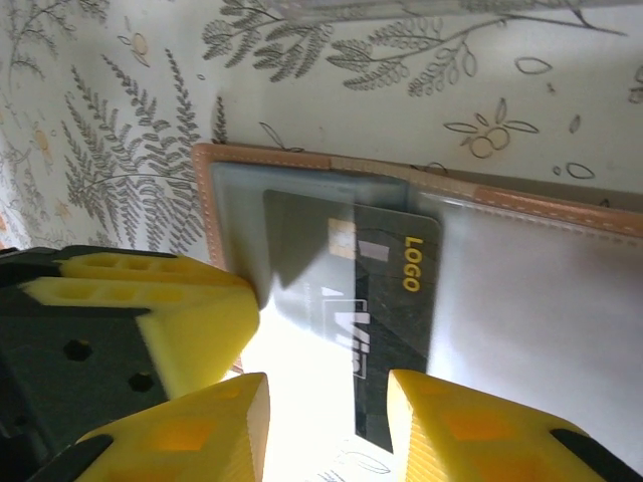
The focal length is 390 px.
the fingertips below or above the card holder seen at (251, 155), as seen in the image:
below
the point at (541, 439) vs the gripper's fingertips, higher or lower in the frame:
lower
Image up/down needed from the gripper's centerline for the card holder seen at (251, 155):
up
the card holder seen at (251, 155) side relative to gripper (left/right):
left
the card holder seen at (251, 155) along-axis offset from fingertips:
6.2cm
